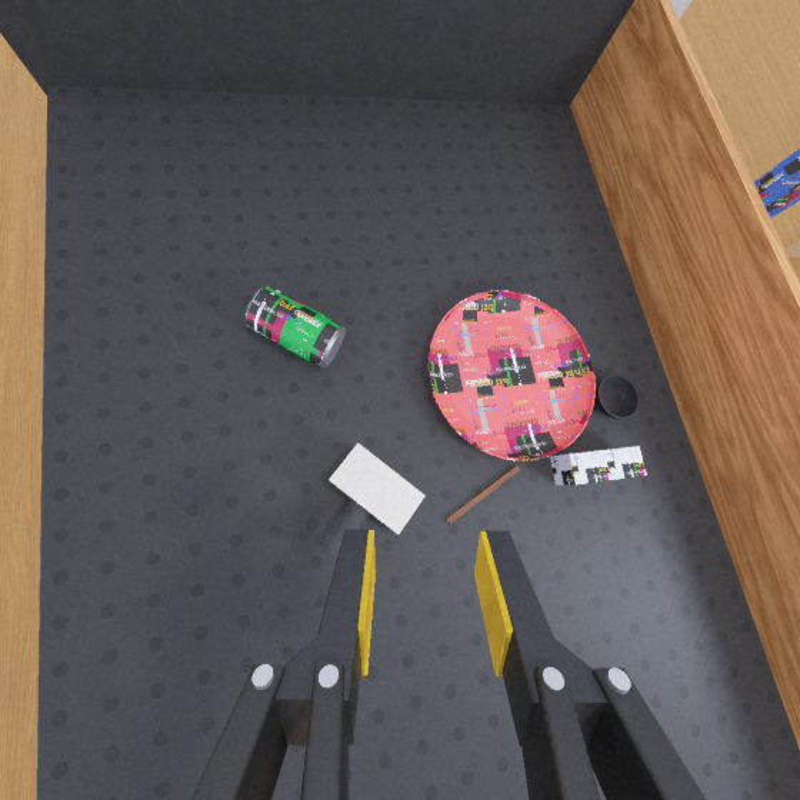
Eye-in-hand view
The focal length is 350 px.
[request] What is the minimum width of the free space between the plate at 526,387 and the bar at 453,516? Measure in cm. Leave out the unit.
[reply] 1.3
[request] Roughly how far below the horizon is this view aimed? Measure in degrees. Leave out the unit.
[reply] 73
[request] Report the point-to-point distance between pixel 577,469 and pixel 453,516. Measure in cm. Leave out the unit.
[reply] 19.0
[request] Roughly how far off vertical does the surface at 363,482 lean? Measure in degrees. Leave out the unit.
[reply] 90
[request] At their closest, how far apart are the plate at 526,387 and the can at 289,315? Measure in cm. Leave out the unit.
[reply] 12.7
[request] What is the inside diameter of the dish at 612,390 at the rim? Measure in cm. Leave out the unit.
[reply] 6.8
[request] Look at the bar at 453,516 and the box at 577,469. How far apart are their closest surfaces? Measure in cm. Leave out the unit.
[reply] 5.7
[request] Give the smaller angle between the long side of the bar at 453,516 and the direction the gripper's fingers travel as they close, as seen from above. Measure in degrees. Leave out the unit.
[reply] 34
